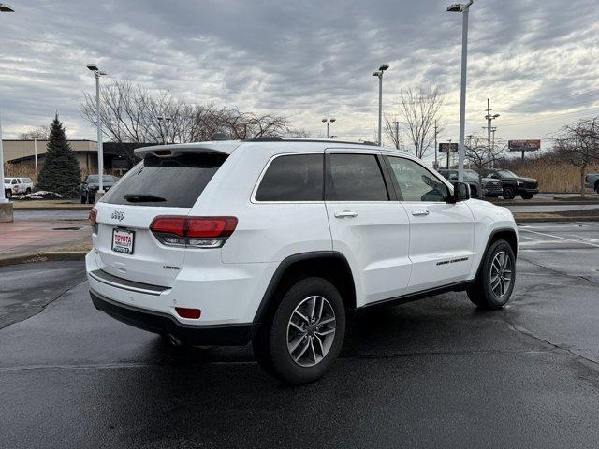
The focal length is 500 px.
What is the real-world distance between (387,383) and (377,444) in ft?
2.99

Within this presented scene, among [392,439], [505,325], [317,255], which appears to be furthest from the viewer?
[505,325]

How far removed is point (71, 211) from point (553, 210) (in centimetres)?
2151

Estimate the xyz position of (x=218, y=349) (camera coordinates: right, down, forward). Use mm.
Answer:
(-761, 1174, 4703)

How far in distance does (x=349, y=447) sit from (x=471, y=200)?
3.43 m

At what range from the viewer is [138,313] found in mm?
3516

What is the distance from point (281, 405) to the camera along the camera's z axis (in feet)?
11.5

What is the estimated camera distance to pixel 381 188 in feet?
14.7

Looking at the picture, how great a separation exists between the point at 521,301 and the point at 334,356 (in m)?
3.46

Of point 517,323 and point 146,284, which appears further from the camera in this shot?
point 517,323

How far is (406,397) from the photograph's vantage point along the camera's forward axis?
12.0ft

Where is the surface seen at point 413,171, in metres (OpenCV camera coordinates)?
(1.12, -0.52, 4.92)

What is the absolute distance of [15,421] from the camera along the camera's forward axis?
3.27 meters

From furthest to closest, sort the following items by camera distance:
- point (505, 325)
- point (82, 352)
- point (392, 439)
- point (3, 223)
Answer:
point (3, 223)
point (505, 325)
point (82, 352)
point (392, 439)

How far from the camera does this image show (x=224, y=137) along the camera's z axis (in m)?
4.58

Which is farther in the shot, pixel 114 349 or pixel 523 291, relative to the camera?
pixel 523 291

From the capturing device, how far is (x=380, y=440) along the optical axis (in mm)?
3059

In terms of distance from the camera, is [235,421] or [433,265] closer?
[235,421]

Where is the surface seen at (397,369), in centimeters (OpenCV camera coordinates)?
(81, 121, 416)

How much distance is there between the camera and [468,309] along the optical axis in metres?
6.02

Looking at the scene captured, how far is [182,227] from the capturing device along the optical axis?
3.27 m

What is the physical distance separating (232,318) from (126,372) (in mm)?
1352

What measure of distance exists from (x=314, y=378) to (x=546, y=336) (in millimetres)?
2622
